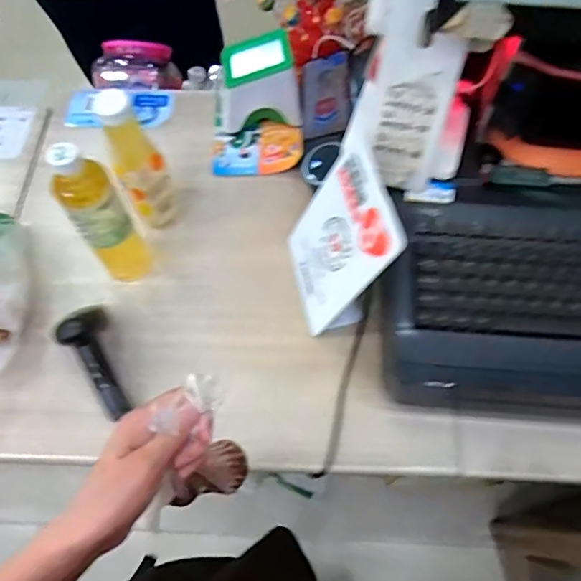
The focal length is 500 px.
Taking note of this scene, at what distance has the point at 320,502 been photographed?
1.199 metres

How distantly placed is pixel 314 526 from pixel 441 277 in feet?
2.949

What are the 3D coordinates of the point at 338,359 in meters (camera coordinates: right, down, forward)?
(0.060, 0.085, 0.628)

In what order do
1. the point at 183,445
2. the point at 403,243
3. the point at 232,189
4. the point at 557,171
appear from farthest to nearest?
the point at 232,189 > the point at 557,171 > the point at 403,243 > the point at 183,445

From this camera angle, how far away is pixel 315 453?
0.570 m

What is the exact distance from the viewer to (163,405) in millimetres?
365

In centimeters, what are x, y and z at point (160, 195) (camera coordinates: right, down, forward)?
(-17.3, -12.6, 66.8)

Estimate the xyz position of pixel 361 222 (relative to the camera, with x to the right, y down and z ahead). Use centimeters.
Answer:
(7.5, -7.1, 53.0)

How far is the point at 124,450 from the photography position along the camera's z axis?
1.148 ft

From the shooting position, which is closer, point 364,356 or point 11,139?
point 364,356

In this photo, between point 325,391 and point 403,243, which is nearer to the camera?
point 403,243

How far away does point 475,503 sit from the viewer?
1261 millimetres

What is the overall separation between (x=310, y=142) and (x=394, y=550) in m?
1.031

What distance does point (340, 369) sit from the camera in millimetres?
618

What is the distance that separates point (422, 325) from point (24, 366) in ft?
1.560

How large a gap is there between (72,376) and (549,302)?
1.799 feet

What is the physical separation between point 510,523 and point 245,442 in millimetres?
1015

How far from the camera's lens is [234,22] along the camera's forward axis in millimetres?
1101

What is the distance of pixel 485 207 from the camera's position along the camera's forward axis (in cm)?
54.3

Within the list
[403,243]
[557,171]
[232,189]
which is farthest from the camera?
[232,189]

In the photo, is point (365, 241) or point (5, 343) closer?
point (365, 241)

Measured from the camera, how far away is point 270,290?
699 millimetres

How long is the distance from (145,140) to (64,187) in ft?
0.378
